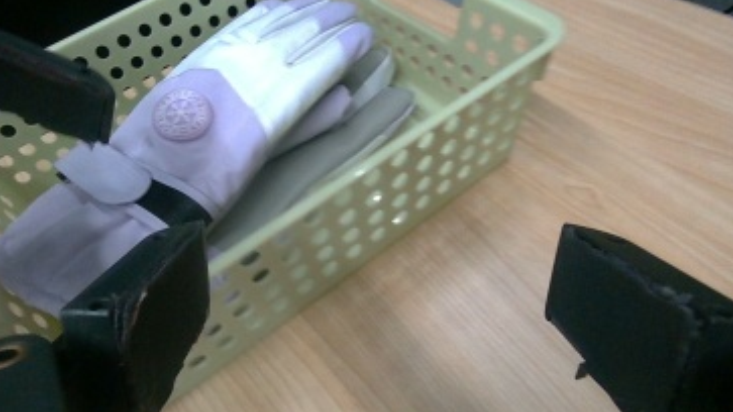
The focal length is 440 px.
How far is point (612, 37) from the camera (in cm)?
30.8
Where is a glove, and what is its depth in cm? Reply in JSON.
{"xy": [190, 144], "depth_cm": 22.1}
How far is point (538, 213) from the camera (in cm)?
24.0
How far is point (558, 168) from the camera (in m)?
0.254
